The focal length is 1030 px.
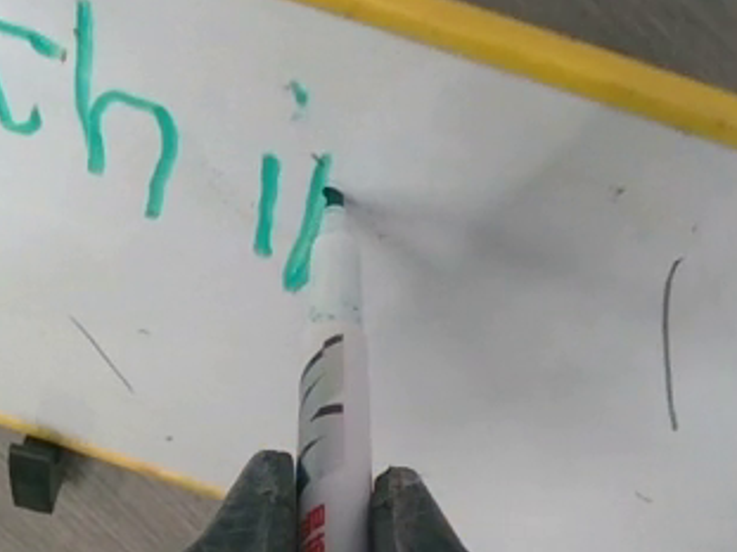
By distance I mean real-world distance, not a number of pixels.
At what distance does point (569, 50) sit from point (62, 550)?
0.273 m

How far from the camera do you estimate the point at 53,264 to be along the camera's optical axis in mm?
229

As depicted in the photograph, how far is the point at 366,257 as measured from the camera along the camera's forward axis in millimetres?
189

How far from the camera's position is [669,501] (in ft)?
0.759

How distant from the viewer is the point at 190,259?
21.0 centimetres

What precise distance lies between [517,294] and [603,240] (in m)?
0.024

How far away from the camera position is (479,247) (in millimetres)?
177

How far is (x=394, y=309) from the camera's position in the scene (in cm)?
19.9

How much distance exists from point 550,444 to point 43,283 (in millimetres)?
122

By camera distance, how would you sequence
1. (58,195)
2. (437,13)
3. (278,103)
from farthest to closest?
(58,195) > (278,103) > (437,13)

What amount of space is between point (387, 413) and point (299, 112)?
9.4cm

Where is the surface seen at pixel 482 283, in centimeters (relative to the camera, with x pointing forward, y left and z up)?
(18.5, -2.0, -0.2)

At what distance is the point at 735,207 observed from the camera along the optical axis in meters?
0.151

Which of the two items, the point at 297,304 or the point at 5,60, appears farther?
the point at 297,304

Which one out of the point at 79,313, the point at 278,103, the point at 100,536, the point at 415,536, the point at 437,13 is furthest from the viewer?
the point at 100,536

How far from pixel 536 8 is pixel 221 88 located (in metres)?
0.183

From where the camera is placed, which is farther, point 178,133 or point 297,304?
point 297,304

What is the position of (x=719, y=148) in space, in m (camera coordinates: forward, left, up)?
(0.143, -0.048, 0.017)

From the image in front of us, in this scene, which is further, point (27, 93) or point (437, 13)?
point (27, 93)

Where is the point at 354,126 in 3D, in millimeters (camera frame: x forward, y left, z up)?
(162, 2, 23)

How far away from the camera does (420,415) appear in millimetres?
232

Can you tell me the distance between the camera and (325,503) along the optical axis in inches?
4.76
